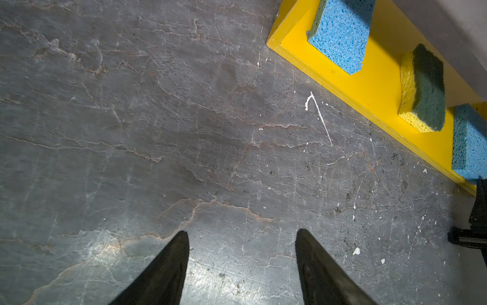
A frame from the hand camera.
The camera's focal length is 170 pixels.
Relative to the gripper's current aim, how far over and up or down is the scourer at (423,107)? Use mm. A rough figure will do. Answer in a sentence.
The offset is 259 millimetres to the right and 25 millimetres up.
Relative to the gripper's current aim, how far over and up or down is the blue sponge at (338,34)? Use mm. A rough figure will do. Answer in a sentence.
The offset is 119 millimetres to the right and 108 millimetres up.
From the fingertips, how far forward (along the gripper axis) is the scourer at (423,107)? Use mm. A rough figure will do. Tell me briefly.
Still 172 millimetres.
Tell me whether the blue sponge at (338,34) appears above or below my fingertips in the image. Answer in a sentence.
In the image, the blue sponge at (338,34) is above the fingertips.
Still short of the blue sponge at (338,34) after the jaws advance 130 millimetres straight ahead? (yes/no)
yes
